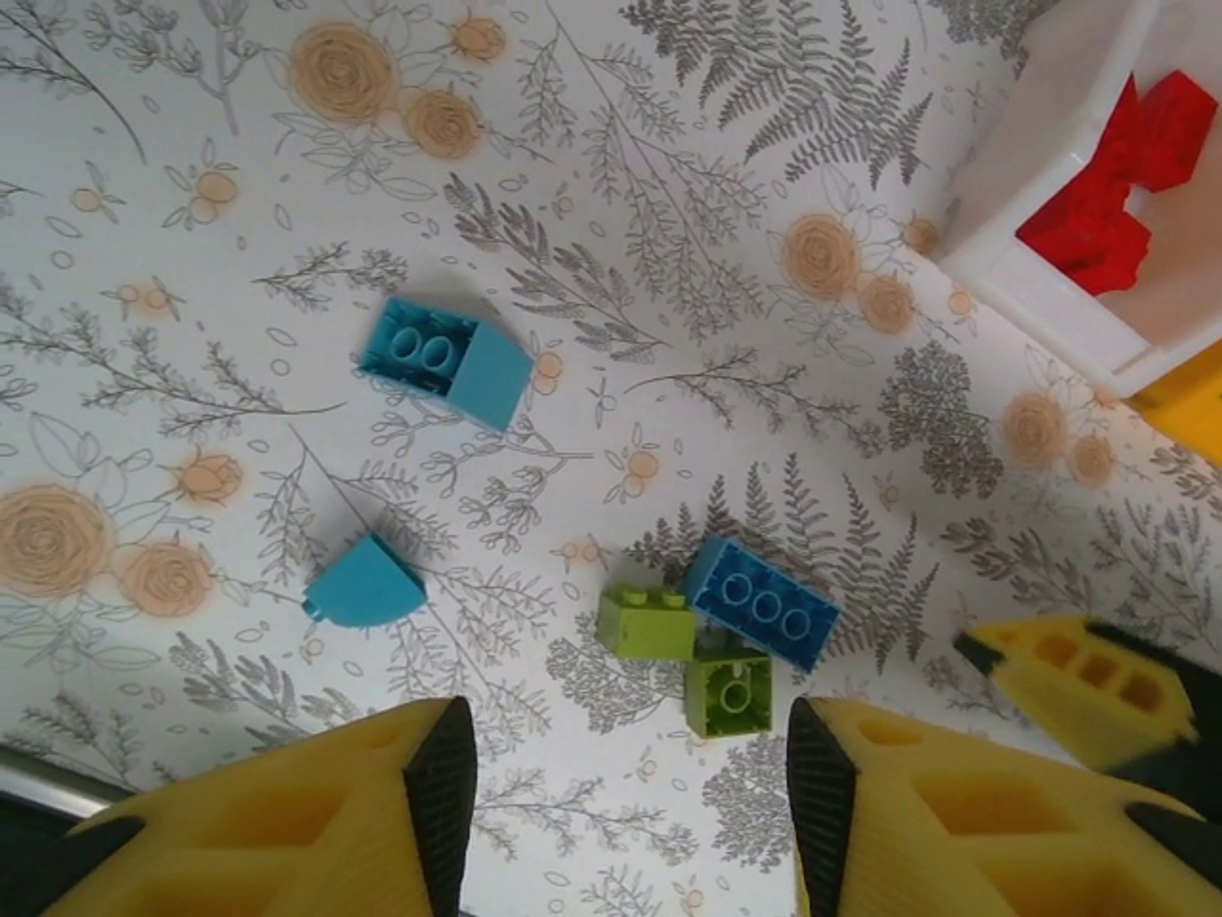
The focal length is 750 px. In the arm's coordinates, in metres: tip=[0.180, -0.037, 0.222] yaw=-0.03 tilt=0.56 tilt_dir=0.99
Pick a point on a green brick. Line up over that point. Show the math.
Green brick: pixel (642, 621)
Going straight down, the gripper lands at: (459, 556)
Error right in the image ≈ 0.066 m
Error up in the image ≈ -0.024 m
Image right, in the arm's axes = (cos(yaw), sin(yaw)) = (cos(-0.03), sin(-0.03)) = (1.000, -0.030)
Image up, in the arm's axes = (-sin(yaw), cos(yaw)) = (0.030, 1.000)
Move = error right × image right + error up × image up = 0.066 × (1.000, -0.030) + (-0.024) × (0.030, 1.000) = (0.065, -0.026) m
Target = tip + move = (0.180, -0.037) + (0.065, -0.026) = (0.245, -0.063) m
Distance to move = √(0.065² + (-0.026)²) = 0.070 m
Lined up to begin with (within 0.02 m)? 0.070 ≥ 0.02, so no
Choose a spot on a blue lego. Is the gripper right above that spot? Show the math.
Blue lego: pixel (732, 587)
Going straight down, the gripper lands at: (459, 556)
Error right in the image ≈ 0.111 m
Error up in the image ≈ -0.016 m
Image right, in the arm's axes = (cos(yaw), sin(yaw)) = (cos(-0.03), sin(-0.03)) = (1.000, -0.030)
Image up, in the arm's axes = (-sin(yaw), cos(yaw)) = (0.030, 1.000)
Move = error right × image right + error up × image up = 0.111 × (1.000, -0.030) + (-0.016) × (0.030, 1.000) = (0.111, -0.019) m
Target = tip + move = (0.180, -0.037) + (0.111, -0.019) = (0.291, -0.056) m
Distance to move = √(0.111² + (-0.019)²) = 0.113 m
Lined up (within 0.02 m)? 0.113 ≥ 0.02, so no
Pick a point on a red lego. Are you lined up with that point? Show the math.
Red lego: pixel (1177, 109)
Going straight down, the gripper lands at: (459, 556)
Error right in the image ≈ 0.350 m
Error up in the image ≈ 0.211 m
Image right, in the arm's axes = (cos(yaw), sin(yaw)) = (cos(-0.03), sin(-0.03)) = (1.000, -0.030)
Image up, in the arm's axes = (-sin(yaw), cos(yaw)) = (0.030, 1.000)
Move = error right × image right + error up × image up = 0.350 × (1.000, -0.030) + 0.211 × (0.030, 1.000) = (0.356, 0.200) m
Target = tip + move = (0.180, -0.037) + (0.356, 0.200) = (0.536, 0.163) m
Distance to move = √(0.356² + 0.200²) = 0.408 m
Lined up (within 0.02 m)? 0.408 ≥ 0.02, so no
